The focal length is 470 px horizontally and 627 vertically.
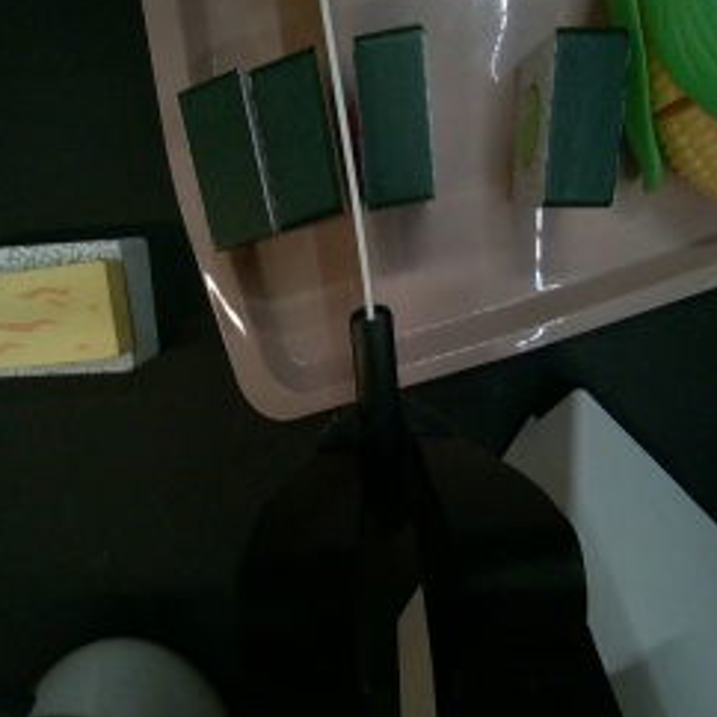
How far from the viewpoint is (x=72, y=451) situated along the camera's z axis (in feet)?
0.67

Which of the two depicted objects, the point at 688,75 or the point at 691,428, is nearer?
the point at 688,75

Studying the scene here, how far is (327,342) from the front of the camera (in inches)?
7.43

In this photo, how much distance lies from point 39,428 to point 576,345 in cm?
23.0

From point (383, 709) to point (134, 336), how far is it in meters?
0.17

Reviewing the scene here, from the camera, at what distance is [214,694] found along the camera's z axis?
213 mm

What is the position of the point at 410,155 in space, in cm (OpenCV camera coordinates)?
(1.6, -4.6, 13.9)

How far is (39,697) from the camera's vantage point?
0.19 metres

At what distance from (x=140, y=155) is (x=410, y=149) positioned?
0.11 meters

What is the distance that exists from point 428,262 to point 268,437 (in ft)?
0.28

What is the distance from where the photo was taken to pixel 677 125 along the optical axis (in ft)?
0.49

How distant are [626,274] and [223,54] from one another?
0.16 metres

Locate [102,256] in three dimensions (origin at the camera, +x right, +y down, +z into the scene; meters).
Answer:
(-0.093, -0.028, 0.168)

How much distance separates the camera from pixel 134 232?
7.40 inches

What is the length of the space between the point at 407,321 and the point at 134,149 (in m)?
0.12

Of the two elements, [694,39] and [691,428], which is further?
[691,428]

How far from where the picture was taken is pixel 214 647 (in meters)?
0.22

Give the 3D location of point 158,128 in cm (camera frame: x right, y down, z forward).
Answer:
(-7.8, -6.7, 18.2)

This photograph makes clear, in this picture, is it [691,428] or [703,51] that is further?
[691,428]

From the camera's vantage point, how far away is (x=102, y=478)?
206 millimetres

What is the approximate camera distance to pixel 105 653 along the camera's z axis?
0.20 meters
